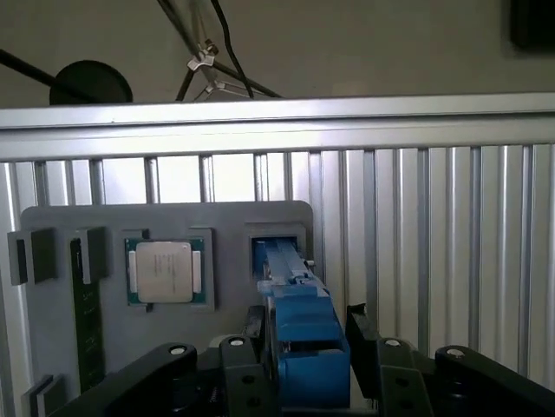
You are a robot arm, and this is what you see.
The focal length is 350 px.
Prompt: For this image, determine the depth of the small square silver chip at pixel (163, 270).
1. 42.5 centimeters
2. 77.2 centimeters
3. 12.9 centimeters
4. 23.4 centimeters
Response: 4

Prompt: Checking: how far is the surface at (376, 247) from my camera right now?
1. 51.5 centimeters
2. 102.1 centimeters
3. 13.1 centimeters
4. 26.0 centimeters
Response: 4

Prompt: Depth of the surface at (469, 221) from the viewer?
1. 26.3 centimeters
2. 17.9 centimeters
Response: 1

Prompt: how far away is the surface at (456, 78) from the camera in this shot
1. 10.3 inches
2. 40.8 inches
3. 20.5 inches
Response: 2

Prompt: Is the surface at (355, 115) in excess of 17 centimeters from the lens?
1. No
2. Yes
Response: 2

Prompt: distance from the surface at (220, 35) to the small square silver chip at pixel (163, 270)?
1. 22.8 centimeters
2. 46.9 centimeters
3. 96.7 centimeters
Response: 3

